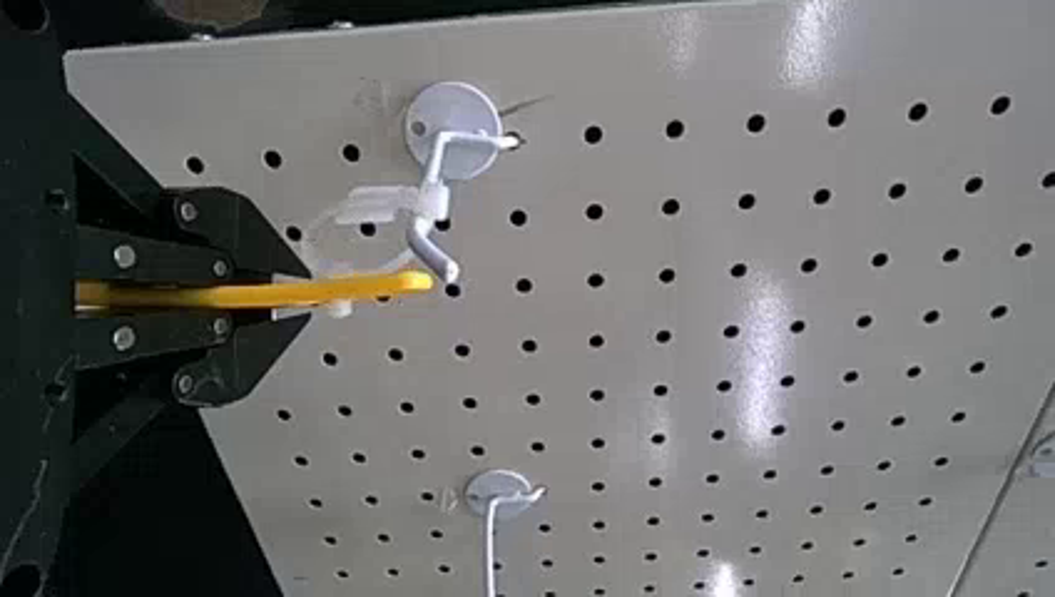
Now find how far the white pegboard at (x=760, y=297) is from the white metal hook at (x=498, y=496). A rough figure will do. 156 millimeters
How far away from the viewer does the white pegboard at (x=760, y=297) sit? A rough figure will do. 224 millimeters
